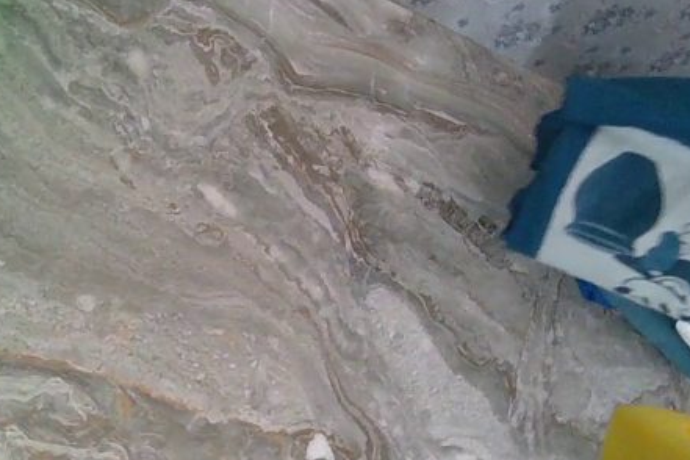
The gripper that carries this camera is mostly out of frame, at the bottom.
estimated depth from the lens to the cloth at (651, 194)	44.1 centimetres.
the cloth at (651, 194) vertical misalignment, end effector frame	Down by 10.8 centimetres.
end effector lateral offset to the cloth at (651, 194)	Right by 25.9 centimetres.
